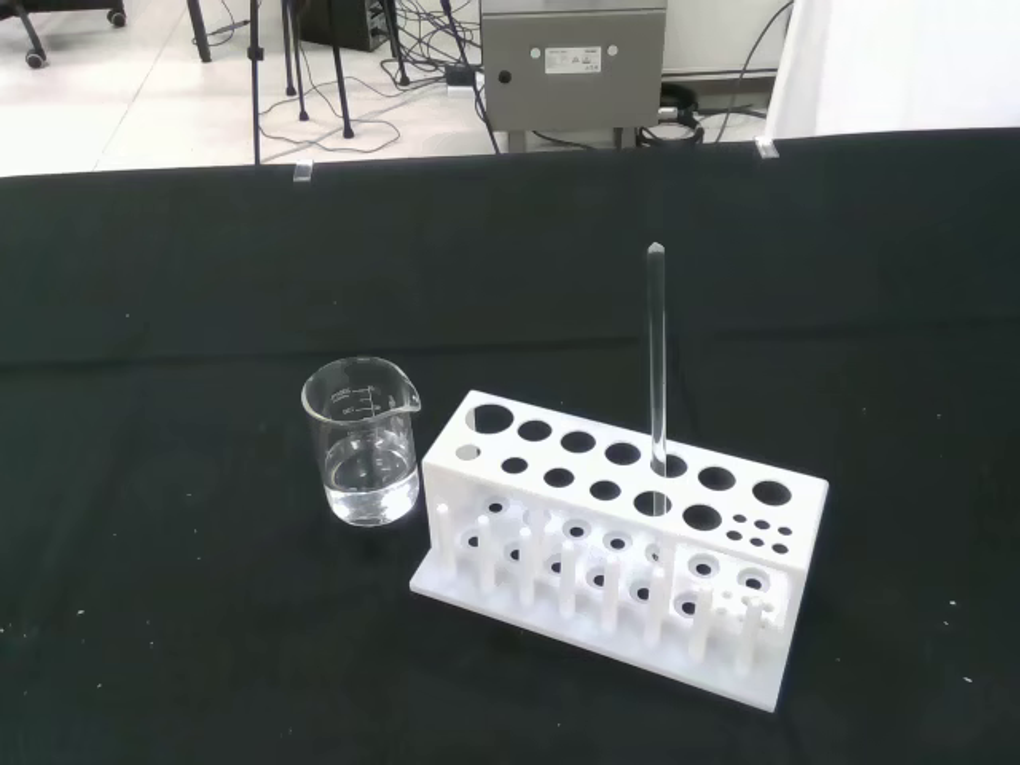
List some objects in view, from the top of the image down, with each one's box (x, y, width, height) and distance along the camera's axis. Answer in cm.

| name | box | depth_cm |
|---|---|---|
| grey metal box | [481, 0, 185, 131] | 231.3 |
| glass stirring rod | [645, 242, 21, 274] | 46.2 |
| clear glass beaker | [301, 357, 120, 169] | 66.7 |
| white test tube rack | [411, 392, 416, 319] | 57.7 |

